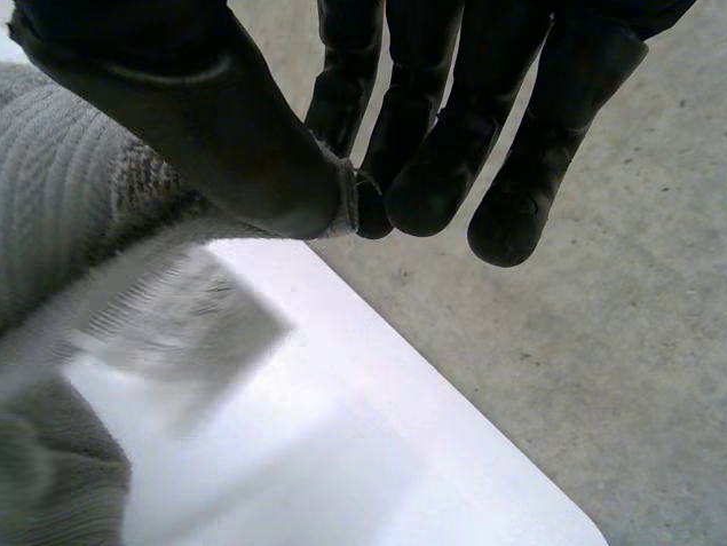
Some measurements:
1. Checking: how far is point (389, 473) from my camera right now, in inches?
About 18.1 in
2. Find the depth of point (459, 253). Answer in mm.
About 632 mm
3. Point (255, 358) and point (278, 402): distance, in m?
About 0.057 m
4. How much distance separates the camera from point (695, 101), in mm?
About 483 mm
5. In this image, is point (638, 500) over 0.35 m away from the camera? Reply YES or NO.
YES
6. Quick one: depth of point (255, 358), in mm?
About 487 mm
